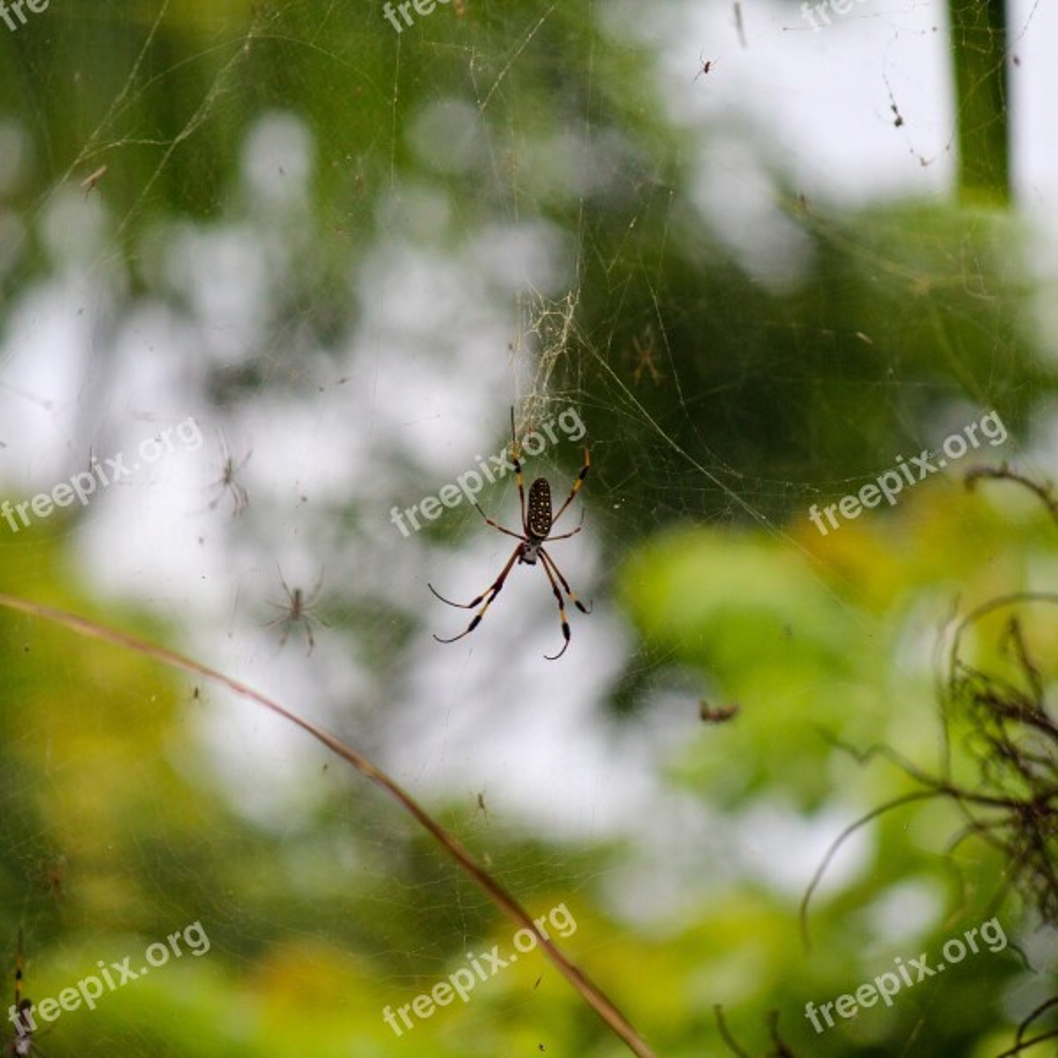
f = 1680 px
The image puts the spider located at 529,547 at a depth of 66 centimetres.
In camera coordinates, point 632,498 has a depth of 65 centimetres.
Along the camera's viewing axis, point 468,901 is 65 centimetres out.
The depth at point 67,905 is 66 centimetres.
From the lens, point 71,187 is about 68 centimetres away.
